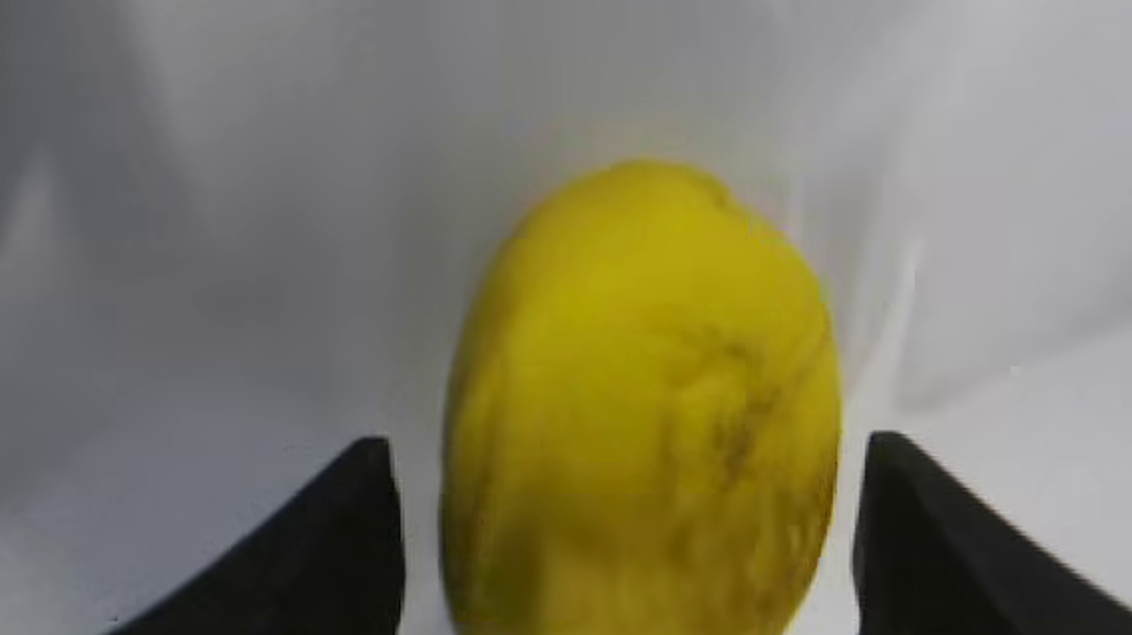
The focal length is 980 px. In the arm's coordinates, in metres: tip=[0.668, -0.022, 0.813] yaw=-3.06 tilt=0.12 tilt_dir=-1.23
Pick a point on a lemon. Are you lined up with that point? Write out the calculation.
Lemon: pixel (638, 442)
Going straight down, the gripper lands at: (622, 502)
Gap right in the picture ≈ 0.002 m
Gap up in the picture ≈ 0.018 m
Picture right, in the arm's axes = (cos(yaw), sin(yaw)) = (cos(-3.06), sin(-3.06)) = (-0.997, -0.082)
Picture up, in the arm's axes = (-sin(yaw), cos(yaw)) = (0.082, -0.997)
Move = gap right · picture right + gap up · picture up = 0.002 · (-0.997, -0.082) + 0.018 · (0.082, -0.997) = (-0.001, -0.018) m
Goal = tip + move = (0.668, -0.022) + (-0.001, -0.018) = (0.667, -0.040) m
Distance to move = √((-0.001)² + (-0.018)²) = 0.018 m
Lined up (within 0.02 m)? 0.018 < 0.02, so yes
